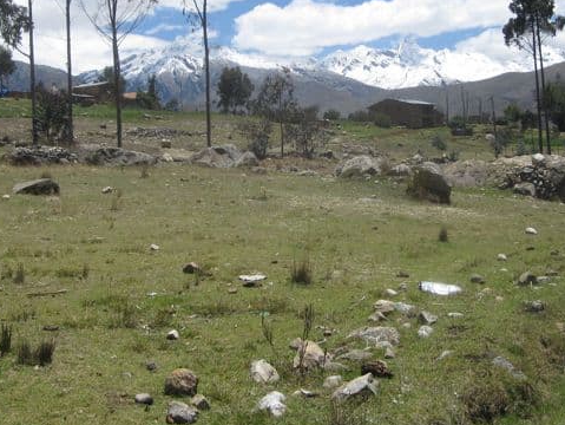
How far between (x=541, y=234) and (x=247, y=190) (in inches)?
394

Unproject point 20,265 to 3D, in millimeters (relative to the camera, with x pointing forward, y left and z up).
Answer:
(10665, 4061, -802)

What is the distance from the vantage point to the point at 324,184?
25.9 metres

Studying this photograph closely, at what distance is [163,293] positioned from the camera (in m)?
9.97

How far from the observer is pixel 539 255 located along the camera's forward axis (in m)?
13.5

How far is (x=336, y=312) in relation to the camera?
9278 mm

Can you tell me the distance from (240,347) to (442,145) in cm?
4386

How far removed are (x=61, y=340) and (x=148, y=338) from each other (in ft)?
3.13

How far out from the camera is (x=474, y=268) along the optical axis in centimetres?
1220

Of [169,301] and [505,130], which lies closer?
[169,301]

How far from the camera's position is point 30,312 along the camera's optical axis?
8708 millimetres

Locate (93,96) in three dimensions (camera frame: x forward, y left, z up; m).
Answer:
(79.64, 22.36, 13.82)

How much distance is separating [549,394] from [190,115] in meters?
58.6

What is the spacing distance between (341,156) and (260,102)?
651 centimetres

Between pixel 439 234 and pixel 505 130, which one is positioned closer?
pixel 439 234

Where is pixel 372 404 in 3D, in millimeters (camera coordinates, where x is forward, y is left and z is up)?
(6538, -860, -1822)

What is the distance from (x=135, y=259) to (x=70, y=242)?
6.42 ft

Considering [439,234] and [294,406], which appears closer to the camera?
[294,406]

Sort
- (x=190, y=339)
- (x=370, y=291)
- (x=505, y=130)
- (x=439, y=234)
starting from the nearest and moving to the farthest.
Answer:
1. (x=190, y=339)
2. (x=370, y=291)
3. (x=439, y=234)
4. (x=505, y=130)

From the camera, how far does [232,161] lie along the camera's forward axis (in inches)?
1263

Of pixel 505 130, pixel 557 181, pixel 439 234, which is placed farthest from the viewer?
pixel 505 130

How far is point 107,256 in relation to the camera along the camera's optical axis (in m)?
12.3

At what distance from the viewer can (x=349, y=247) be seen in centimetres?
1402
